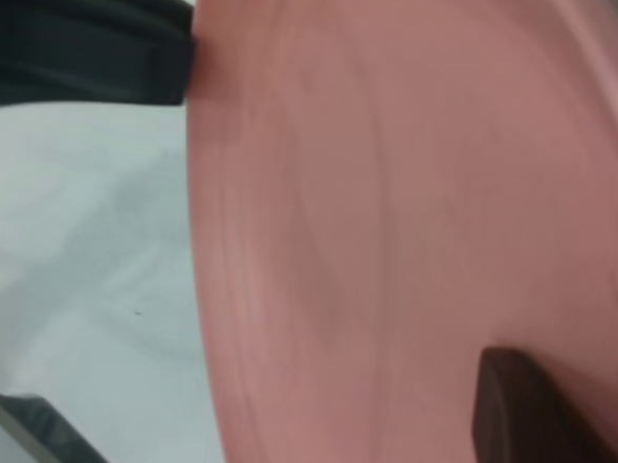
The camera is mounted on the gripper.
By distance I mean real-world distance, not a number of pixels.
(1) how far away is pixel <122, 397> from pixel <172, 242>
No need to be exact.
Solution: Approximately 0.11 m.
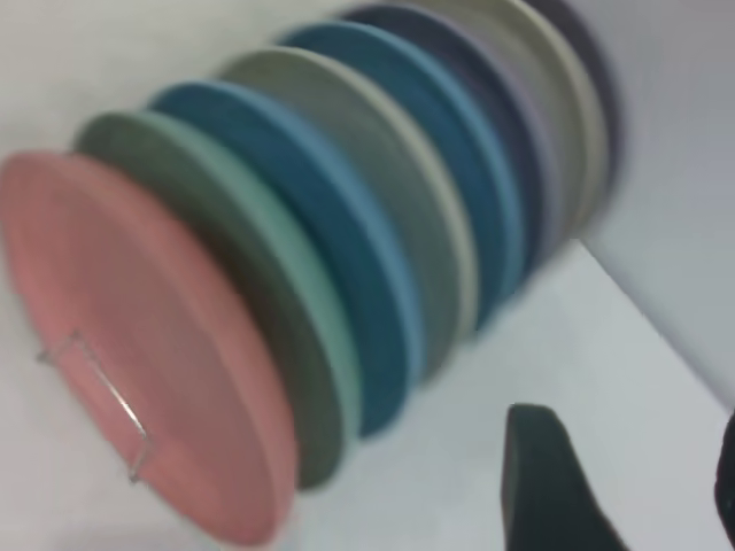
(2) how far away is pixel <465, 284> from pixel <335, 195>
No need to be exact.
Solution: Approximately 0.08 m.
